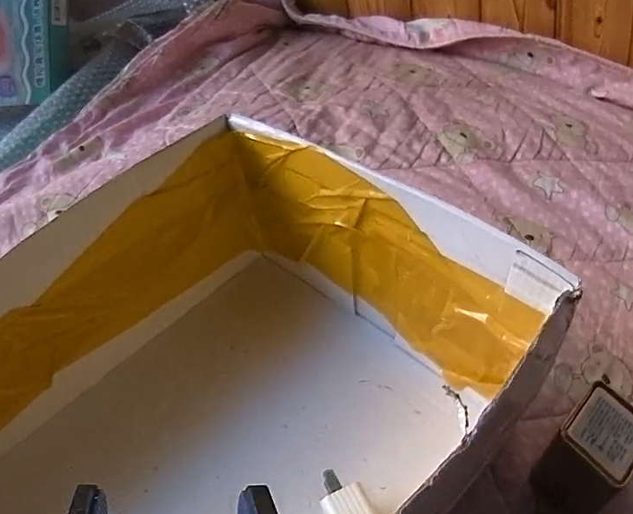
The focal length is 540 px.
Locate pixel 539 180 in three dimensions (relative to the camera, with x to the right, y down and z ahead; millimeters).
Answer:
(202, -74, 450)

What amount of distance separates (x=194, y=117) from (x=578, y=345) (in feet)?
1.334

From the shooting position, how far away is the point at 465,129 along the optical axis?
19.66 inches

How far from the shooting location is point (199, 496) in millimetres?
268

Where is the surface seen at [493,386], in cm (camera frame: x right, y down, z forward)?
(10.2, 6.6, 28.4)

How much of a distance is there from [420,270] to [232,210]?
0.460ft

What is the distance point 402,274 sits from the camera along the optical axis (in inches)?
11.69

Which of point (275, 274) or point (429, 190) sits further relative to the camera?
point (429, 190)

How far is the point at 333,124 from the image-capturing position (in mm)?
504

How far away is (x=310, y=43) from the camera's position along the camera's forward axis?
2.148 ft

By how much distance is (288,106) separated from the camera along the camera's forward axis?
20.86 inches

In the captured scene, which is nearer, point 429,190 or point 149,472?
point 149,472

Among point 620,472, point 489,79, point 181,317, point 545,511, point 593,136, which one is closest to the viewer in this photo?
point 620,472

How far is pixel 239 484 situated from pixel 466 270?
6.53 inches

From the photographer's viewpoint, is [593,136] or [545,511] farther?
[593,136]

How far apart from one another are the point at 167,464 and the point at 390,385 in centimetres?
14.1

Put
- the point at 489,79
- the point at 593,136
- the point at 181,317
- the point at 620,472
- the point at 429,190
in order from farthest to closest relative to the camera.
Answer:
the point at 489,79, the point at 593,136, the point at 429,190, the point at 181,317, the point at 620,472

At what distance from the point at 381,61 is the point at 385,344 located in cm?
39.4

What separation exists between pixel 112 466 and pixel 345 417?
14.2cm

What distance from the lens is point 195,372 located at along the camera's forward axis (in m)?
0.329

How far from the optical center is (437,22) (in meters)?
0.613

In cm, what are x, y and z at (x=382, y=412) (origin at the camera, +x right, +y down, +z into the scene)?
(4.1, 8.8, 30.4)

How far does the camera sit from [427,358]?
32.0 cm
